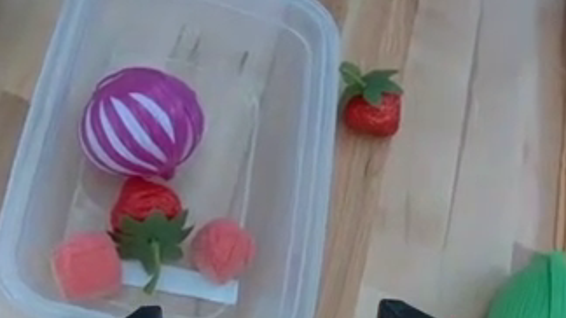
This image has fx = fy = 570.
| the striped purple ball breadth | 5cm |
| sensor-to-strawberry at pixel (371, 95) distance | 29cm |
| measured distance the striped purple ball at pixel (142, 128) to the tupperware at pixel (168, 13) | 11cm |
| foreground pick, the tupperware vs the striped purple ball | The striped purple ball |
